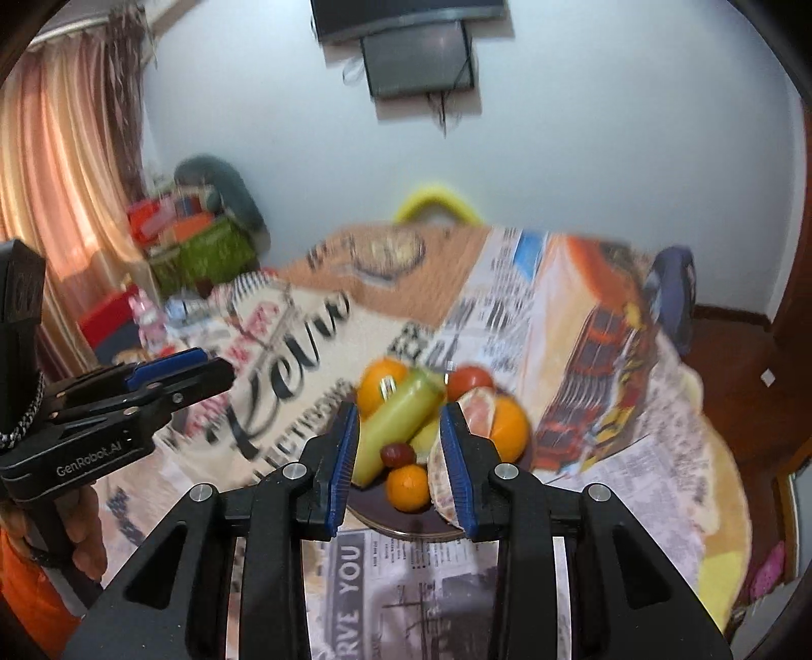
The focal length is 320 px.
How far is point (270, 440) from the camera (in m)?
0.296
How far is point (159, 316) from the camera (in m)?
0.778
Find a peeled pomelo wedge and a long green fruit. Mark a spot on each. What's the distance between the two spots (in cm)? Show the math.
Peeled pomelo wedge: at (477, 404), depth ≈ 22.5 cm
Long green fruit: at (396, 422), depth ≈ 23.8 cm
Offset in the image plane ≈ 6.3 cm
Depth offset = 23.8 - 22.5 = 1.3 cm
Straight-line distance = sqrt(offset in the image plane^2 + depth offset^2) = sqrt(6.3^2 + 1.3^2) = 6.4 cm
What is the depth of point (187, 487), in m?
0.245
